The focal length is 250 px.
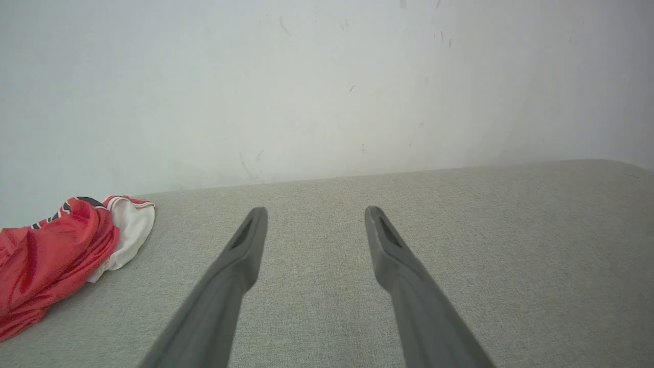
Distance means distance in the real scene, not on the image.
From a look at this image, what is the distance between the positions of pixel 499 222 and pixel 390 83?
12.29 inches

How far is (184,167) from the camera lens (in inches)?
21.57

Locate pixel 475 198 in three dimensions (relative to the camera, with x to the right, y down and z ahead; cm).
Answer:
(21.8, 2.9, 36.5)

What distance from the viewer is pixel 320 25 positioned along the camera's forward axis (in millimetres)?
426

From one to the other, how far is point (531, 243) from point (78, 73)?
2.400 ft

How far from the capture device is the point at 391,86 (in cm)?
49.4

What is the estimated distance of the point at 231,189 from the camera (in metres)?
0.428

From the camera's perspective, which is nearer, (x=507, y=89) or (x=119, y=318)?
(x=119, y=318)

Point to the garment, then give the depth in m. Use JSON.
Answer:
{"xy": [56, 255], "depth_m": 0.236}

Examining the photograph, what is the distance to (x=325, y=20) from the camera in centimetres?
42.4

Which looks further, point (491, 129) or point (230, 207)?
point (491, 129)

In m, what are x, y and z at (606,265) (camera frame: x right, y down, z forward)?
(0.298, 0.093, 0.251)

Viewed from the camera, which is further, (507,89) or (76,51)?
(507,89)

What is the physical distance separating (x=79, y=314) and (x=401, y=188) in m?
0.410

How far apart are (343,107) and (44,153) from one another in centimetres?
62.4

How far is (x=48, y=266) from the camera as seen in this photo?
0.228 m

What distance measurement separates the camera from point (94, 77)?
0.432 metres

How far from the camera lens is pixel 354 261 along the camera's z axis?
0.267 metres
